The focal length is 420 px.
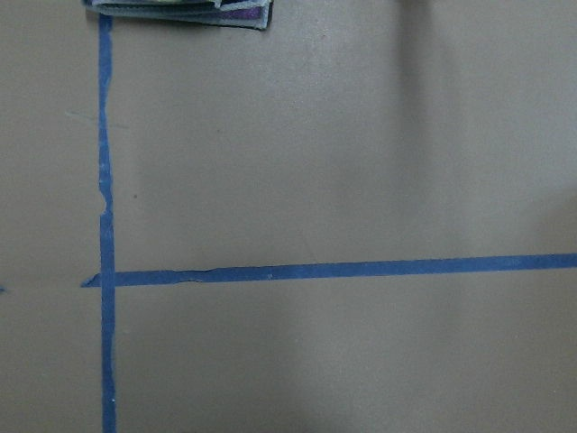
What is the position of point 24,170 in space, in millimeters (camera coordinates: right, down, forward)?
(-189, -32, 297)

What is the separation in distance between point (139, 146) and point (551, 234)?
0.971 feet

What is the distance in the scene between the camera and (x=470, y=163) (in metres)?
0.293

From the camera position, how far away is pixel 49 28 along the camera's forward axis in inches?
11.85

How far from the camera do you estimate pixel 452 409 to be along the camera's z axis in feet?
0.938

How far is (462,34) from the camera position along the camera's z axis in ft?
0.975

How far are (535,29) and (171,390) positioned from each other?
0.362m

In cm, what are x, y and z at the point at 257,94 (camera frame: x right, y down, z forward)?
(-2.3, -8.6, 29.7)

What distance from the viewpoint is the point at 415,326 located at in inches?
11.37

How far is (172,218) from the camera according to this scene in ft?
0.965

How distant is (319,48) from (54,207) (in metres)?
0.220

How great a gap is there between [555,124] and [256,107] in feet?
0.695

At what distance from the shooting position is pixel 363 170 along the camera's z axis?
0.964ft

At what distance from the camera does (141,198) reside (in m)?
0.295

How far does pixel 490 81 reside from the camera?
0.295 m

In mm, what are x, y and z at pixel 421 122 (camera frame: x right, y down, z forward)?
(93, -66, 295)

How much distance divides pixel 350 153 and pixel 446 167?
68 mm

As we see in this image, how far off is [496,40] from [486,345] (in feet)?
0.706
